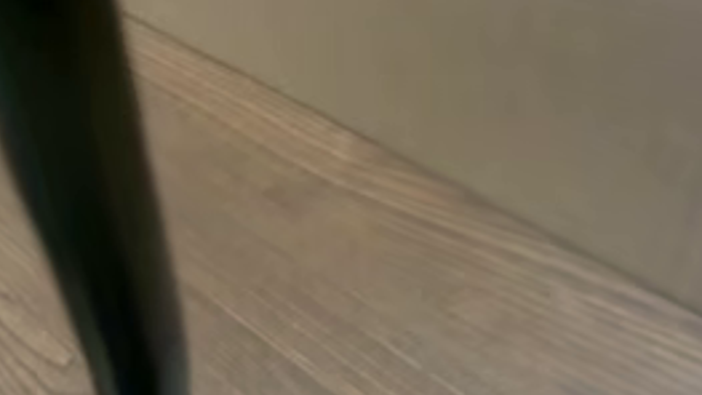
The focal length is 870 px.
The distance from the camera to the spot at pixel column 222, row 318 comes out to 54.7 centimeters.
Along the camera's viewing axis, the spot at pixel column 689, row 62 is 41.3 centimeters out.
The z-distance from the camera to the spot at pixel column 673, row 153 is 45.2 centimeters.
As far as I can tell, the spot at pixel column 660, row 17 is 40.8 centimeters from the camera.
